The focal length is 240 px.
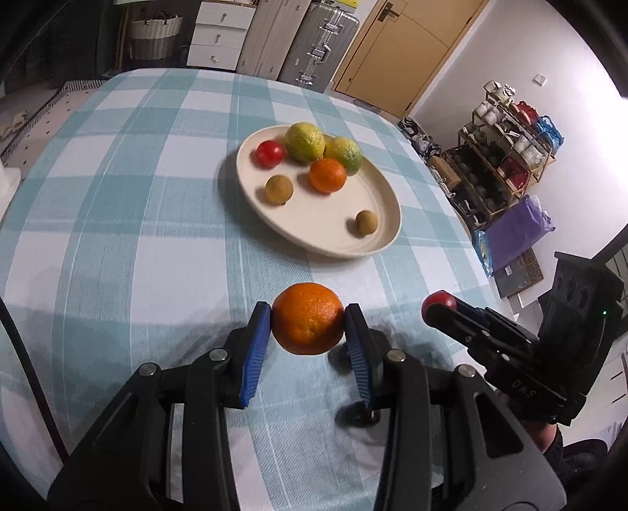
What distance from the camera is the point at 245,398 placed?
7.0 cm

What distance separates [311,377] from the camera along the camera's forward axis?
18.3cm

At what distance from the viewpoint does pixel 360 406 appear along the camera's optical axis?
18.0cm

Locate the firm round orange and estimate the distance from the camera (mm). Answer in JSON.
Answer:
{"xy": [308, 317], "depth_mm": 121}

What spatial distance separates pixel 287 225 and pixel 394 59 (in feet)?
8.892

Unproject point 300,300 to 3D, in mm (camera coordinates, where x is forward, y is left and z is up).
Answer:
(127, 4, -29)

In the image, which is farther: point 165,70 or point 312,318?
point 165,70

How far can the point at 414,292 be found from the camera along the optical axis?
28.1 centimetres

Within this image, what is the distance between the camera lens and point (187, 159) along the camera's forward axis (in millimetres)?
257

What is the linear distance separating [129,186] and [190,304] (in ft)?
0.499

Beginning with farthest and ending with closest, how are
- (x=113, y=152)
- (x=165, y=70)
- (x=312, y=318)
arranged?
1. (x=165, y=70)
2. (x=113, y=152)
3. (x=312, y=318)

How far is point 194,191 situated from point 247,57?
1.616m

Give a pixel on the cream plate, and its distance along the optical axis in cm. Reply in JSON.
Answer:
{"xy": [377, 240], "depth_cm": 28.7}

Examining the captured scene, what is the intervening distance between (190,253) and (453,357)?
335 millimetres

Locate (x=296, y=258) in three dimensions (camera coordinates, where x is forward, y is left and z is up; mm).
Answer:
(243, 11, -12)

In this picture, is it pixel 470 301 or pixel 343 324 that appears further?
pixel 470 301

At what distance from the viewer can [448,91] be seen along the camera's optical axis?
198.4cm

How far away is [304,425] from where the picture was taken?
0.513 feet

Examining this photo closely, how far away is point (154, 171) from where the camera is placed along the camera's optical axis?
22.8cm
